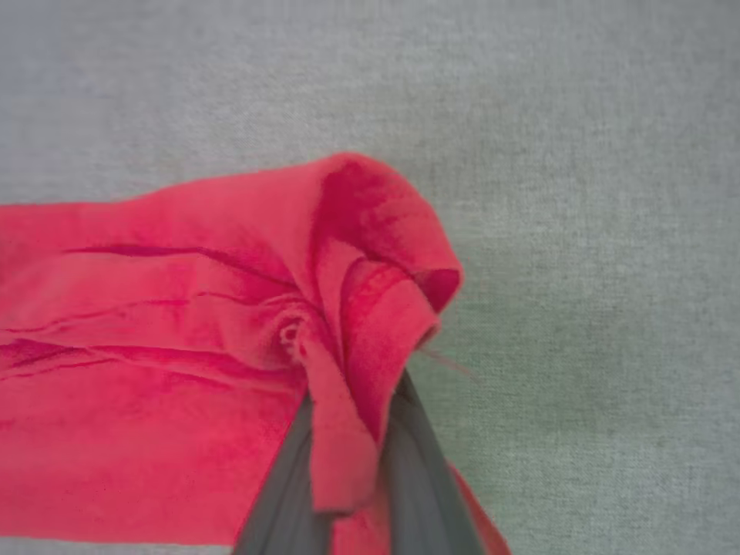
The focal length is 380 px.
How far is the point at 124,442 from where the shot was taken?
0.15 m

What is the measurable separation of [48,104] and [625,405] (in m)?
0.29

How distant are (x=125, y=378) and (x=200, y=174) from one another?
9.3cm

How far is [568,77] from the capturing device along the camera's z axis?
0.16 m

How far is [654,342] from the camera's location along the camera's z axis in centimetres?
14.4

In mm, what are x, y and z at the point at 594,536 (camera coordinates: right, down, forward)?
(82, 94, 137)

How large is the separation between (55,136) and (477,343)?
0.22 meters

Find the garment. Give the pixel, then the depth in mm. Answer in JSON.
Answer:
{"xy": [133, 347], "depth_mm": 150}

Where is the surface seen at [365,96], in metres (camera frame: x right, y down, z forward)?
(-0.002, -0.078, 0.162)

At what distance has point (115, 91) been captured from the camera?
17.5 centimetres

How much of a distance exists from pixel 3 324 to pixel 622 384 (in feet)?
0.82

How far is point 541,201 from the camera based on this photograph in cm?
15.3

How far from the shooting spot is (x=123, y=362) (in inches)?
6.01

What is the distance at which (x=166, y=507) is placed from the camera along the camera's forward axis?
147 mm

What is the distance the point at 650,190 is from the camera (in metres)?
0.15
